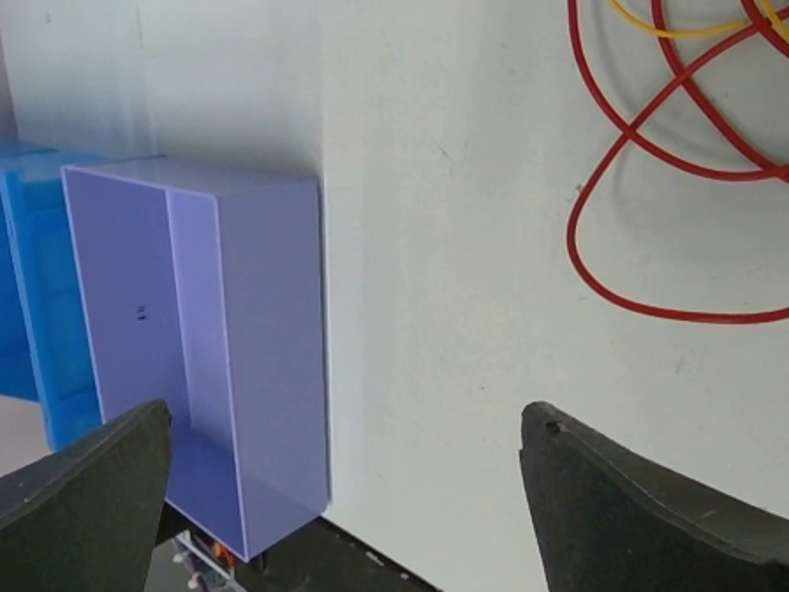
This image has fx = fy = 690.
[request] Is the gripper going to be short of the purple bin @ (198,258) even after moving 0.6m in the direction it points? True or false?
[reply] False
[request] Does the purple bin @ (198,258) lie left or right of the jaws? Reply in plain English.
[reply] Compared with the jaws, the purple bin @ (198,258) is off to the left.
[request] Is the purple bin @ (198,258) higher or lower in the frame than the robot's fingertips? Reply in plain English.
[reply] In the frame, the purple bin @ (198,258) appears higher than the robot's fingertips.
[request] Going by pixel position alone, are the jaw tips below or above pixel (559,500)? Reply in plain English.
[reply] In the image, the jaw tips are above pixel (559,500).
